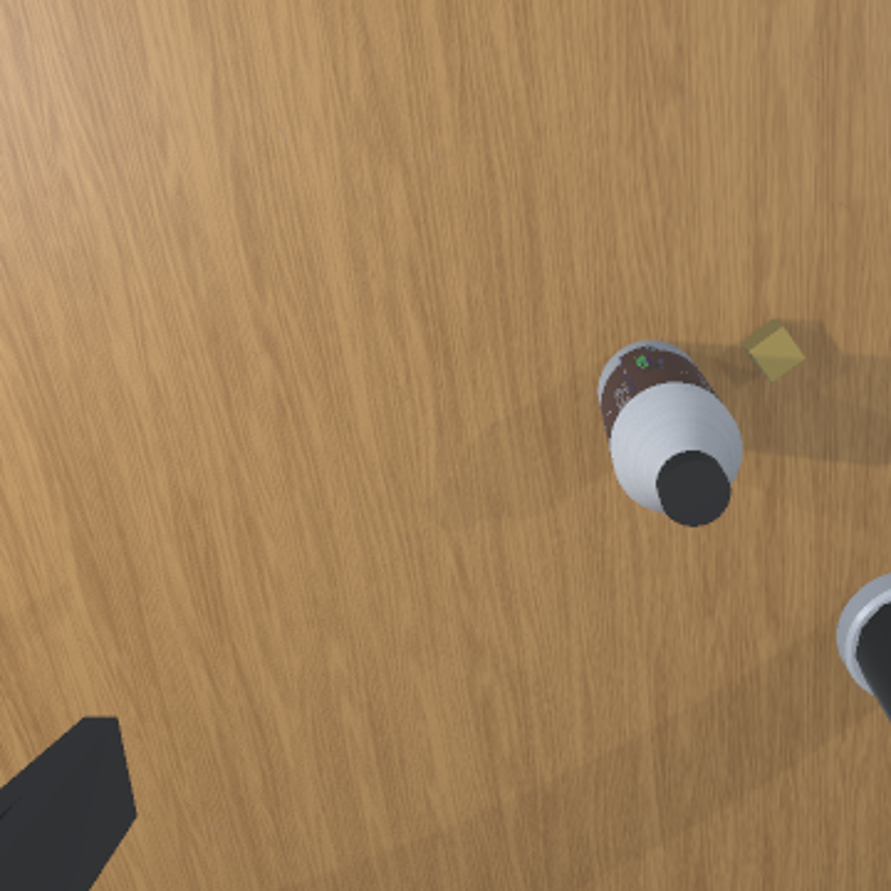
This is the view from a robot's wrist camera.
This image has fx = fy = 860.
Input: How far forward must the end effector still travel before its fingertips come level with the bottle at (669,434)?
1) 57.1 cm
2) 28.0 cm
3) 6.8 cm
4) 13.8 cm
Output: 2)
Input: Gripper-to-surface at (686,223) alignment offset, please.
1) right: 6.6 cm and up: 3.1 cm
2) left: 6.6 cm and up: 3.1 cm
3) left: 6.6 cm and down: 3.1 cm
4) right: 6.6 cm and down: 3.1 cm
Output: 1)
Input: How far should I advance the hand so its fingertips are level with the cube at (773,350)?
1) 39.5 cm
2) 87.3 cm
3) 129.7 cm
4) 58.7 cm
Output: 1)
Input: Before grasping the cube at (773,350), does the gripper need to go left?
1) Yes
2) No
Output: 2)
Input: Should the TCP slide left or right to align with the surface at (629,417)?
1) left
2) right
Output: 2)
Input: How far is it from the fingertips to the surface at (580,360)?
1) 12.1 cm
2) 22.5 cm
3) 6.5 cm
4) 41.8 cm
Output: 4)
